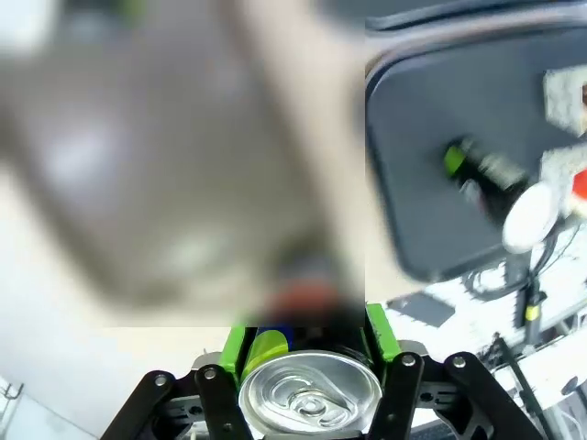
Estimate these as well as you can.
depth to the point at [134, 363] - 0.456 m
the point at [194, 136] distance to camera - 0.269 m
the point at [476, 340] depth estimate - 0.723 m
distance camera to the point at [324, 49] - 0.237 m
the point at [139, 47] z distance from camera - 0.220 m
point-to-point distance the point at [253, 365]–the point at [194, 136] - 0.225 m
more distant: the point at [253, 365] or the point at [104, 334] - the point at [104, 334]
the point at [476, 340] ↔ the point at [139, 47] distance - 0.869 m
